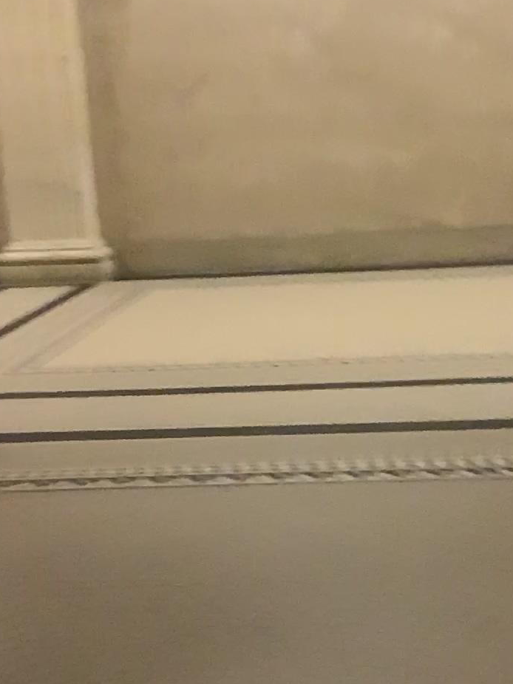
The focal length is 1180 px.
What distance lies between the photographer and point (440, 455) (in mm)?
3804

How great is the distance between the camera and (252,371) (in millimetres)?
4838

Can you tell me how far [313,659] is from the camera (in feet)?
8.04

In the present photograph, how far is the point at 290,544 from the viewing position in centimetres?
312

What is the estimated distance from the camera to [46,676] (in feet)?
8.08

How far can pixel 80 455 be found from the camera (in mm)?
4001

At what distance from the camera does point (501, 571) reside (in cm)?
284
